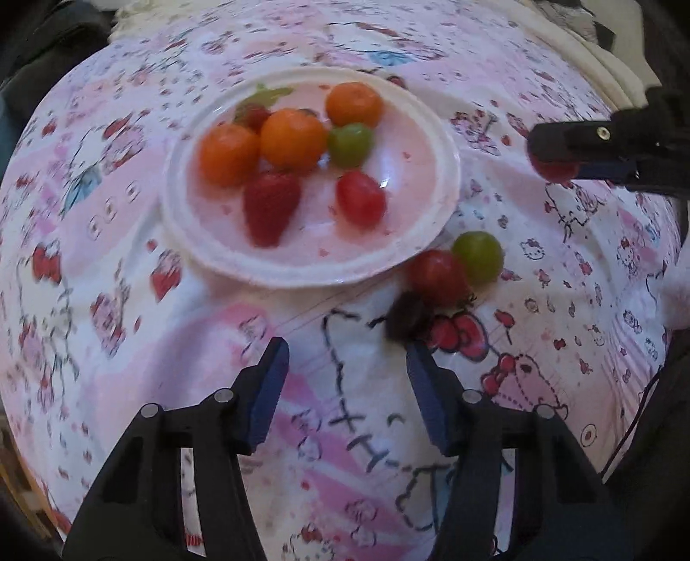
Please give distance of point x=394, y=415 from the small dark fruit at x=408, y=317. roughly 0.050 meters
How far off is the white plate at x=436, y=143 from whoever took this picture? roughly 0.165 meters
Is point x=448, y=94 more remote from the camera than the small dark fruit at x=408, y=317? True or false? true
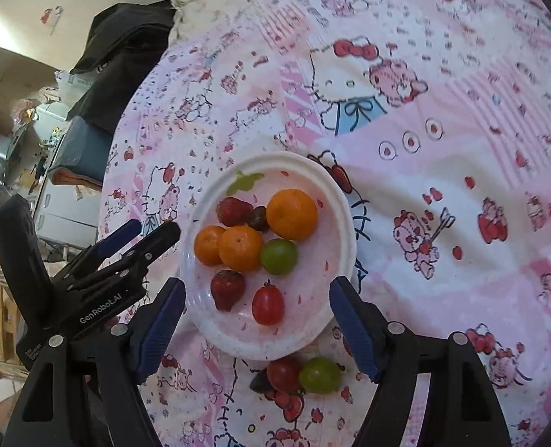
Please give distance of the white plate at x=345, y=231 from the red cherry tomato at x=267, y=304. roughly 0.088 meters
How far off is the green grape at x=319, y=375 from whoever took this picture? roughly 0.151 meters
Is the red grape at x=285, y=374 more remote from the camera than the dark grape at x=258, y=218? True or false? false
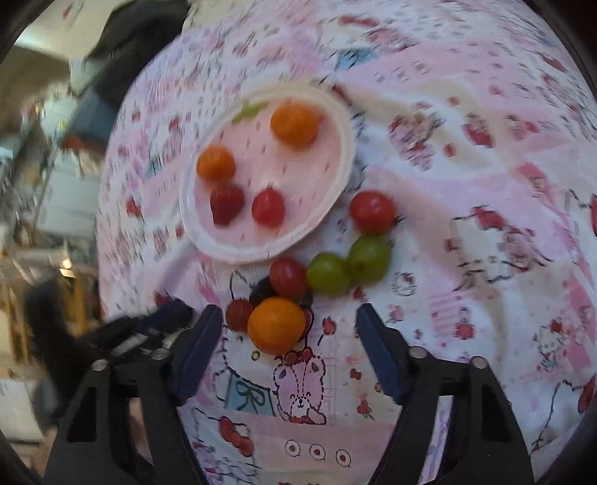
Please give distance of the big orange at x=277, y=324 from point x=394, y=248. roughly 0.098 meters
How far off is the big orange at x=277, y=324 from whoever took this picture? roughly 0.149 meters
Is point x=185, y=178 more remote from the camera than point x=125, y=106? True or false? false
